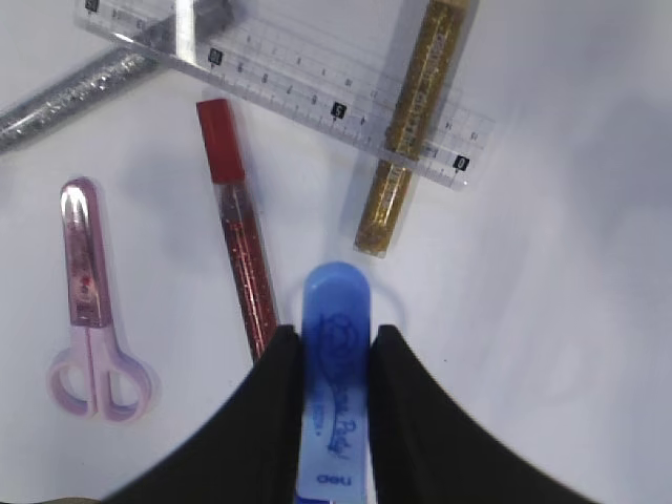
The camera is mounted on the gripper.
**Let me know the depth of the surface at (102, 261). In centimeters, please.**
24.3 centimeters

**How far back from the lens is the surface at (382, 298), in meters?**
0.230 meters

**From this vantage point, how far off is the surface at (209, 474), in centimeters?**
6.5 centimeters

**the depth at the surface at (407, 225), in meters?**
0.218 meters

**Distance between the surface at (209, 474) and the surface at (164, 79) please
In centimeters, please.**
18.5 centimeters

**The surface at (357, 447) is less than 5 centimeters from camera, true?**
no

